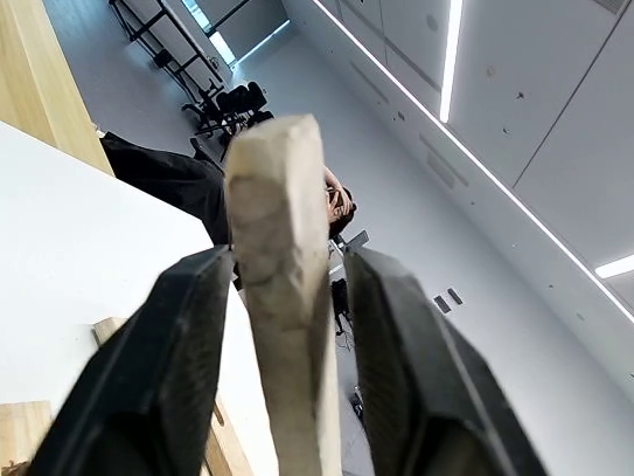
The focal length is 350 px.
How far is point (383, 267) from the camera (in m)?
0.078
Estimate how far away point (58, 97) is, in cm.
54.4
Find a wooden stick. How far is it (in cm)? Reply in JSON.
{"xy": [265, 183], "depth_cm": 6.8}
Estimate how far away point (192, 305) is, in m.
0.068
